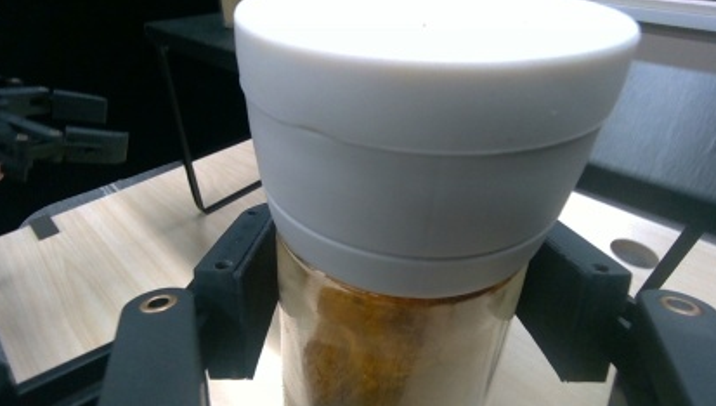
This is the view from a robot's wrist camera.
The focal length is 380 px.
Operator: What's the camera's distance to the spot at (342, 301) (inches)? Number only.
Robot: 2.6
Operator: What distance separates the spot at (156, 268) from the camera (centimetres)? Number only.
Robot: 37.3
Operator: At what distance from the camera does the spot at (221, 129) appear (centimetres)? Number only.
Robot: 63.9
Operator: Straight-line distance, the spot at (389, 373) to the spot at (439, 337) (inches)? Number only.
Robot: 0.5
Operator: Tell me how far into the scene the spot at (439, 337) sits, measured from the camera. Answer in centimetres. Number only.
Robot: 6.7
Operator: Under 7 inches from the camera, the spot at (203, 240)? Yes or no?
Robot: No.
